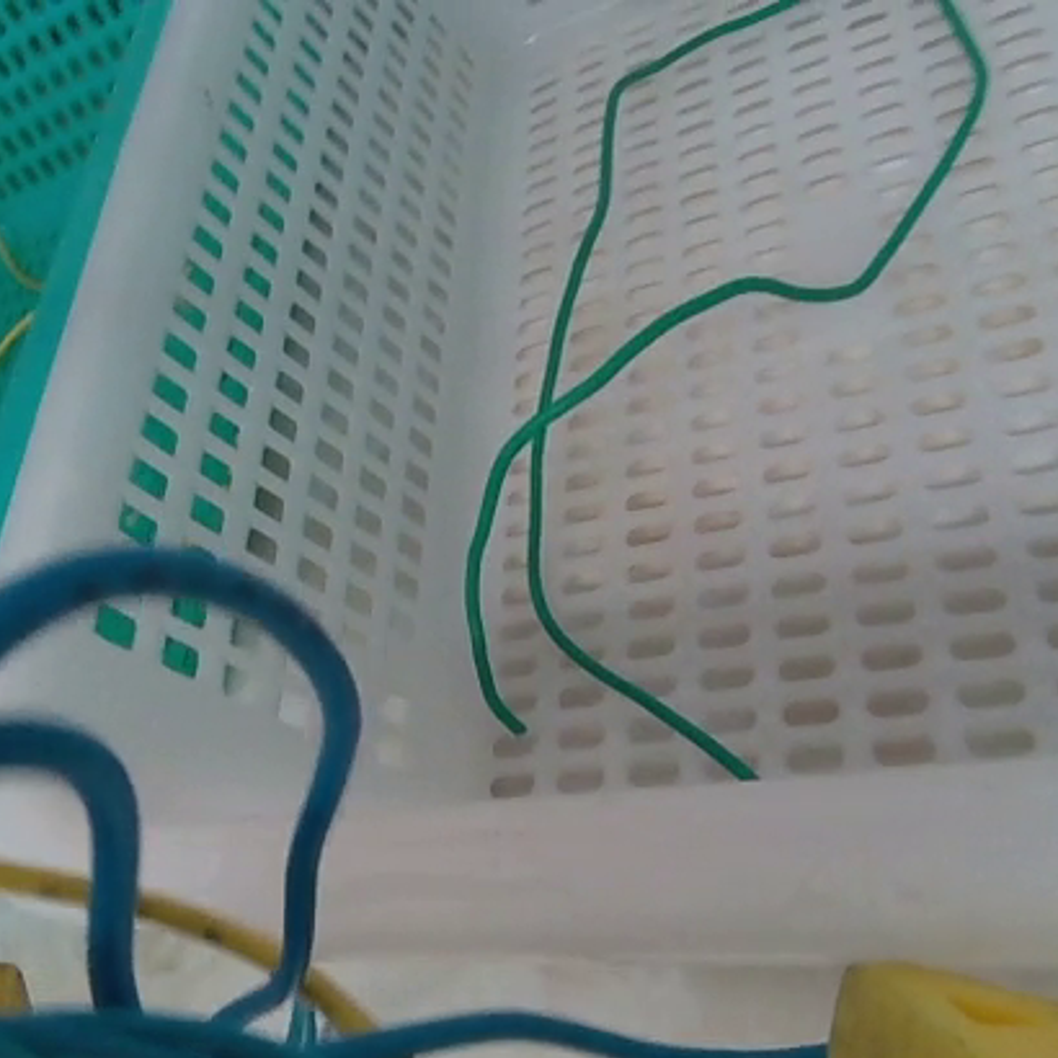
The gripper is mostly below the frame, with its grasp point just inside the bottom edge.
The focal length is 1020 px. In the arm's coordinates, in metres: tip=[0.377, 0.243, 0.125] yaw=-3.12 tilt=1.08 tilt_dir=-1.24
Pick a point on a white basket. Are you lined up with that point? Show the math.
White basket: at (943, 852)
Where the gripper would land, going straight down: (435, 1013)
Offset right in the image: about 0.045 m
Offset up in the image: about 0.009 m
Image right, in the arm's axes = (cos(yaw), sin(yaw)) = (cos(-3.12), sin(-3.12)) = (-1.000, -0.022)
Image up, in the arm's axes = (-sin(yaw), cos(yaw)) = (0.022, -1.000)
Move = offset right * image right + offset up * image up = 0.045 * (-1.000, -0.022) + 0.009 * (0.022, -1.000) = (-0.045, -0.010) m
Goal = tip + move = (0.377, 0.243) + (-0.045, -0.010) = (0.332, 0.233) m
Length of the move = sqrt((-0.045)^2 + (-0.010)^2) = 0.046 m
Lined up (within 0.02 m)? 0.046 >= 0.02, so no
